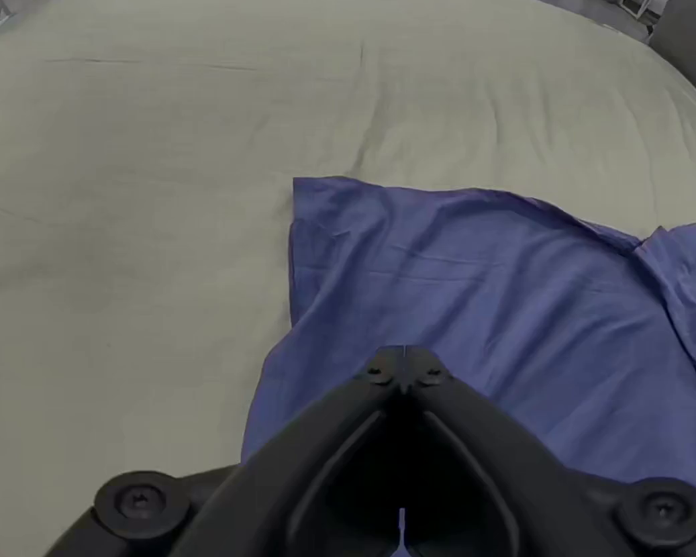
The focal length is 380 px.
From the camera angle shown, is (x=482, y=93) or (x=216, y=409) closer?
(x=216, y=409)

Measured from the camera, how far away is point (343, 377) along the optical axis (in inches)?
10.23

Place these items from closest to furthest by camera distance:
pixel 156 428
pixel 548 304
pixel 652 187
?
1. pixel 156 428
2. pixel 548 304
3. pixel 652 187

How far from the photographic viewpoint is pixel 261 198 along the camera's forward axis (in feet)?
1.094

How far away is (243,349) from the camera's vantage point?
10.33 inches

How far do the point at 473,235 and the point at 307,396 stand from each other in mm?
203

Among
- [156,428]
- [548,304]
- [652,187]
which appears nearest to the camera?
[156,428]

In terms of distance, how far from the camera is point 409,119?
1.388 ft

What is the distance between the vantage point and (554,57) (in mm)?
631

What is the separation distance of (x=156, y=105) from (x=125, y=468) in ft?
1.229

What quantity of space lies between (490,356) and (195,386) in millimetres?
211

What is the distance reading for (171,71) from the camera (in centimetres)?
42.4

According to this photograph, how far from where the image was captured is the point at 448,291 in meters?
0.303

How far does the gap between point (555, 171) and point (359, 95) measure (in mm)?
268

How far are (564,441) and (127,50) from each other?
0.699m

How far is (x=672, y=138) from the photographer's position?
0.523 m

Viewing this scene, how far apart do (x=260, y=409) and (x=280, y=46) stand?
1.606 ft

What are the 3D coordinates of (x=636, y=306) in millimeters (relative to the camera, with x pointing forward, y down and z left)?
(305, 43, -278)

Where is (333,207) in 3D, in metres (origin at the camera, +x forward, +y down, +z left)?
(0.332, -0.062, 0.013)

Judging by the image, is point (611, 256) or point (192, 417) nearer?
point (192, 417)

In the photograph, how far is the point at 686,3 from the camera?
703 millimetres

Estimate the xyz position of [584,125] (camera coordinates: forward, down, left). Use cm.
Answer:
(48.4, -22.9, -37.2)

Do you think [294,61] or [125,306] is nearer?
[125,306]
